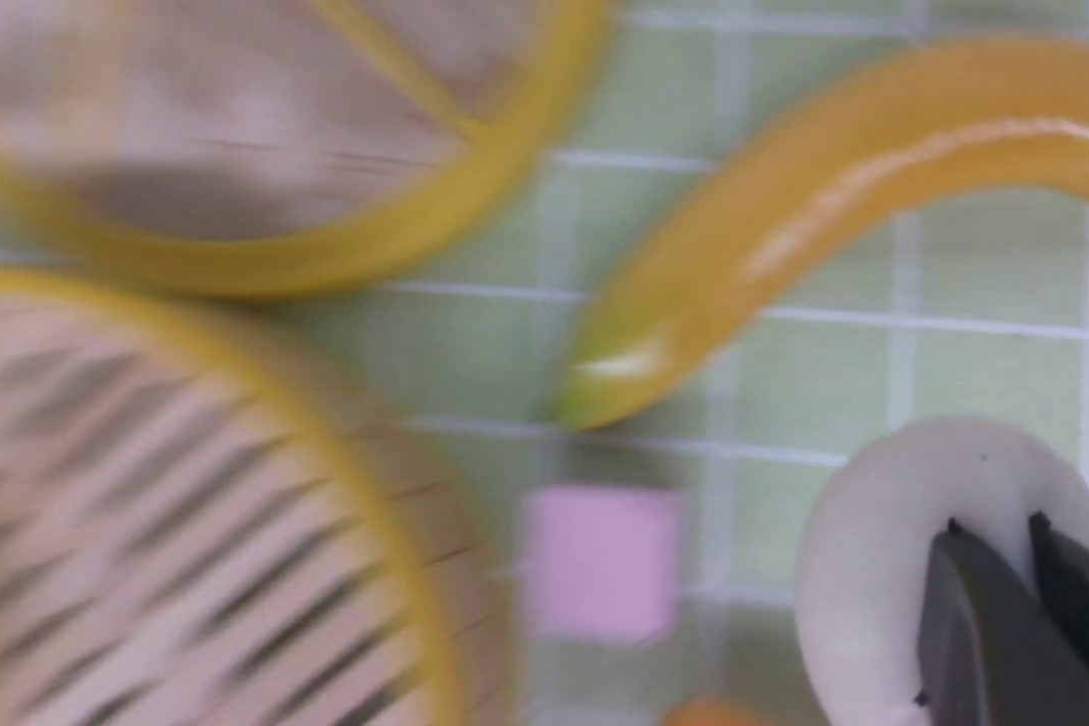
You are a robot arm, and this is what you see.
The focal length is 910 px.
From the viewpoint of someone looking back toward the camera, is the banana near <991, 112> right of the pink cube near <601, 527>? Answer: no
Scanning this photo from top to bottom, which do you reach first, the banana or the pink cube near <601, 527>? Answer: the banana
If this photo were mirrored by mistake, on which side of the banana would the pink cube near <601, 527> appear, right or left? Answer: right
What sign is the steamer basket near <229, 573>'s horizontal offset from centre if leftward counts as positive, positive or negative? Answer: positive
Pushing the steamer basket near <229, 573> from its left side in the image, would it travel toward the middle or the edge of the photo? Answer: the middle
